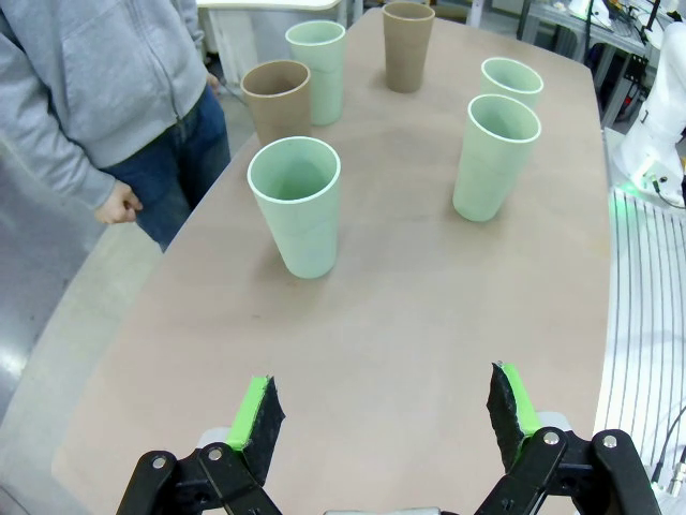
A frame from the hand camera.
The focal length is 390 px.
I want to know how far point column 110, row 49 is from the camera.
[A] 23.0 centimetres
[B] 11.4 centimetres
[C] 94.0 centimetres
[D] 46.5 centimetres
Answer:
[D]
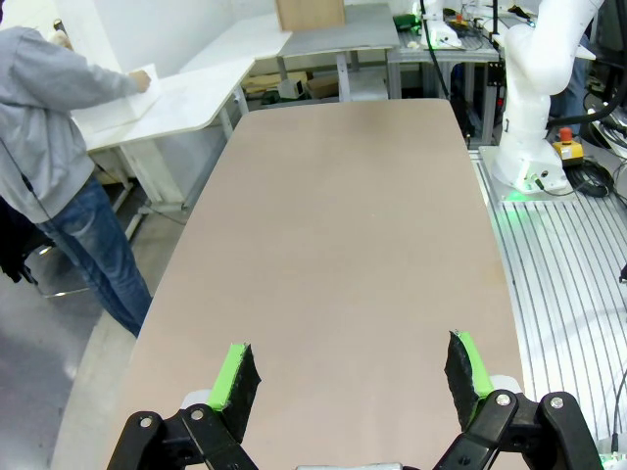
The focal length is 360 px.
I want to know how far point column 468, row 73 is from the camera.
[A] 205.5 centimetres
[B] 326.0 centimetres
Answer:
[A]
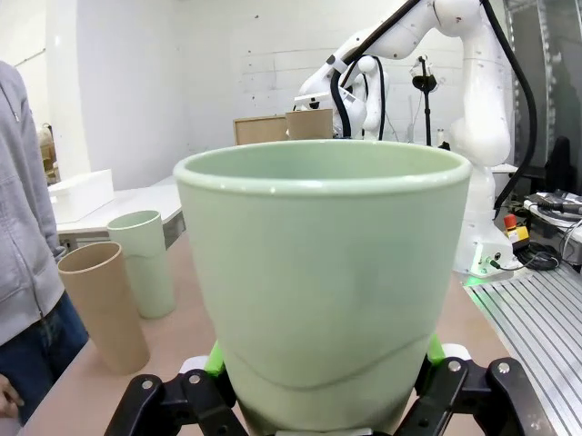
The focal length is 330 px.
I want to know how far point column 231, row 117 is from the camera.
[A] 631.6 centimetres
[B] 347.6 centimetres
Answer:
[B]
